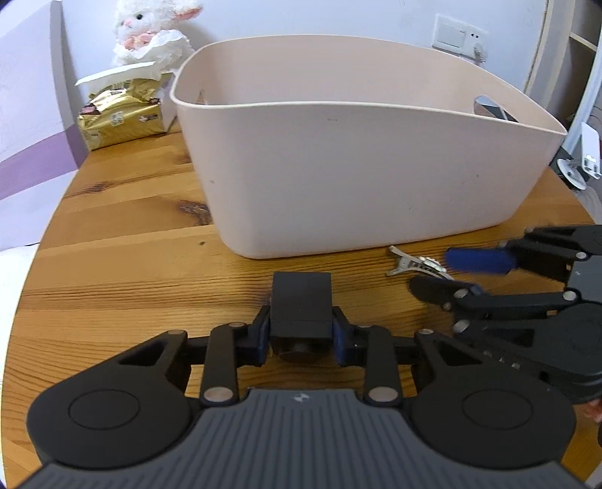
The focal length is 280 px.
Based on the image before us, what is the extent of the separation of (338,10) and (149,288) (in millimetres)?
576

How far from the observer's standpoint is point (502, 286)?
186 millimetres

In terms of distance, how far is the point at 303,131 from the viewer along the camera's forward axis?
0.109 m

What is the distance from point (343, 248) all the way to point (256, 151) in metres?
0.099

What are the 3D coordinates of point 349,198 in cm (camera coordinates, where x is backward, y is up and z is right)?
(-14.9, 2.5, 2.6)

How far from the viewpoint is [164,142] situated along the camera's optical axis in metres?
0.310

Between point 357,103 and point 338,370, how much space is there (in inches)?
5.44

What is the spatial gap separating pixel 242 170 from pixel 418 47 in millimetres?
287

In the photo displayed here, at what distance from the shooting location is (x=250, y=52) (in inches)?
9.14

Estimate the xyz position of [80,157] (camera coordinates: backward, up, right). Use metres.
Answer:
(-0.434, 0.185, -0.465)

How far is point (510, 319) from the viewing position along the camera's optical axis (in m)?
0.104

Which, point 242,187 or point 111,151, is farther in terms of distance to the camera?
point 111,151

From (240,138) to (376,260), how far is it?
0.438ft

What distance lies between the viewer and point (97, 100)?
0.279 meters

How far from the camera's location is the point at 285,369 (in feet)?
0.495

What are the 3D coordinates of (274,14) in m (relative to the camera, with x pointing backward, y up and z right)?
(-0.402, 0.439, -0.051)

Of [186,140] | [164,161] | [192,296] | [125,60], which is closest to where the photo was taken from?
[186,140]

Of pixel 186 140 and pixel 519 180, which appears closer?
pixel 186 140

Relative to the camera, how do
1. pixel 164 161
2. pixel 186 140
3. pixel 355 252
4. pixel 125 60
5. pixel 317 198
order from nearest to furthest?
pixel 186 140 < pixel 317 198 < pixel 355 252 < pixel 164 161 < pixel 125 60

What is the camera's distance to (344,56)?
255 millimetres

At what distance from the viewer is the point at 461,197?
164 millimetres

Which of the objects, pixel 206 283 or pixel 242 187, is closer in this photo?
pixel 242 187

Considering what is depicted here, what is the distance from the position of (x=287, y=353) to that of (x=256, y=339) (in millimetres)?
33
